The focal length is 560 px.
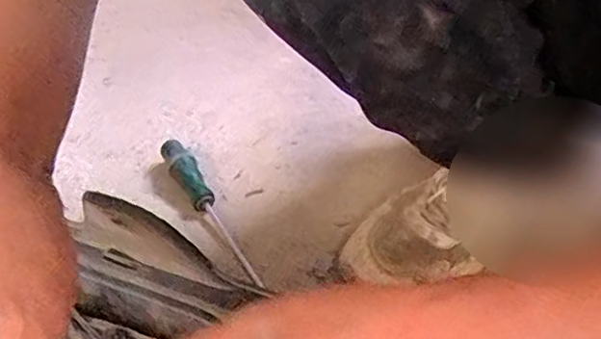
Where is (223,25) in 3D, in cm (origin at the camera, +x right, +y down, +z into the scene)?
(-12.0, -22.6, 88.1)

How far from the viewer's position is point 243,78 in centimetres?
77.3

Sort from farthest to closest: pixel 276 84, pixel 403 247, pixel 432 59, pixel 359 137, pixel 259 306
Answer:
pixel 276 84, pixel 359 137, pixel 403 247, pixel 432 59, pixel 259 306

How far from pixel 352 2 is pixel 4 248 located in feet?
0.607

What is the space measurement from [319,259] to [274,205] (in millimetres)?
84

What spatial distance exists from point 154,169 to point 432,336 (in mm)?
486

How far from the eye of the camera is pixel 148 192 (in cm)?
60.3

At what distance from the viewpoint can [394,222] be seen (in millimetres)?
503

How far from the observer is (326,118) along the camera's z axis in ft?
2.284

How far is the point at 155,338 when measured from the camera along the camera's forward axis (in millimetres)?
406

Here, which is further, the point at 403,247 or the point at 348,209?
the point at 348,209

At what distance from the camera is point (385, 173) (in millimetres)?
621

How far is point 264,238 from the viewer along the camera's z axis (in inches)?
22.31

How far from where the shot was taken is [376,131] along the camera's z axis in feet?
2.211

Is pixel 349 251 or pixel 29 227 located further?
pixel 349 251

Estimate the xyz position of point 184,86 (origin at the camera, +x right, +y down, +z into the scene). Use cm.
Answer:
(-15.7, -11.3, 76.1)

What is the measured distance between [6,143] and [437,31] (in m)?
0.208

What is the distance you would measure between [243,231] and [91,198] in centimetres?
27.5

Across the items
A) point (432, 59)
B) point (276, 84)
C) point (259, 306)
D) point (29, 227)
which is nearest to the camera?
point (29, 227)

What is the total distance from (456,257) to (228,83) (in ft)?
1.348

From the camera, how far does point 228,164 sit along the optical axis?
25.12 inches

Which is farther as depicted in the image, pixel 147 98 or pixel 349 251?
pixel 147 98

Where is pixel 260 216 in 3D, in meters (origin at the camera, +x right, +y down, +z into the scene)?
(-0.042, 0.049, 0.586)
